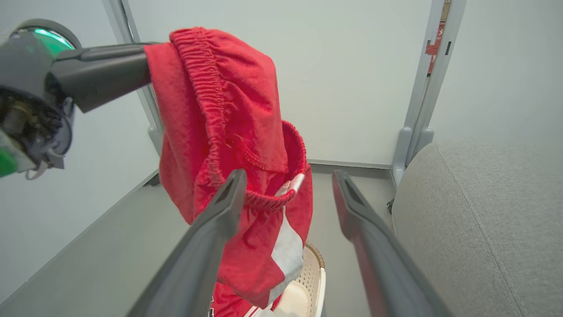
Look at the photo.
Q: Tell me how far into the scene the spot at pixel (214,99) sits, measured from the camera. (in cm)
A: 13.6
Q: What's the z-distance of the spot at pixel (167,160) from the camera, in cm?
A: 15.9
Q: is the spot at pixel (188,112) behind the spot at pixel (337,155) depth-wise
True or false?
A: False
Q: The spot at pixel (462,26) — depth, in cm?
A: 55.1
